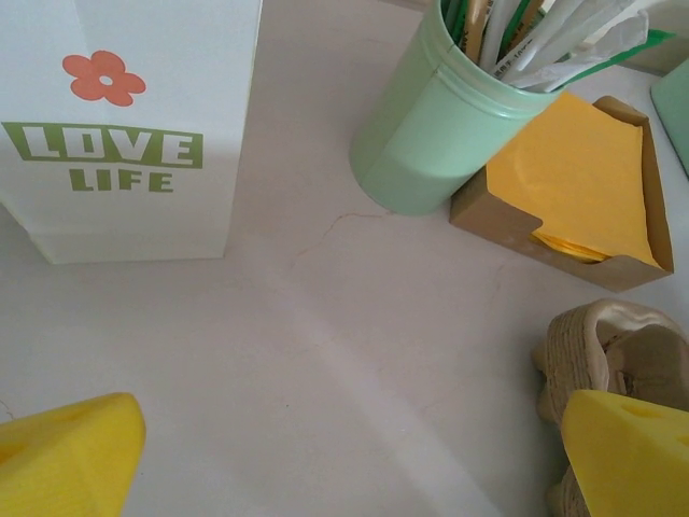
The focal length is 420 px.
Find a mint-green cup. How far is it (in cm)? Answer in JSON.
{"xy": [444, 115], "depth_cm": 27.8}
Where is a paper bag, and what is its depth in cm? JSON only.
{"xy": [125, 92], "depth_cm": 15.8}
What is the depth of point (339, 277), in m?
0.34
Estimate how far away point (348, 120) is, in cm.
40.4
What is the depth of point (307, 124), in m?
0.39
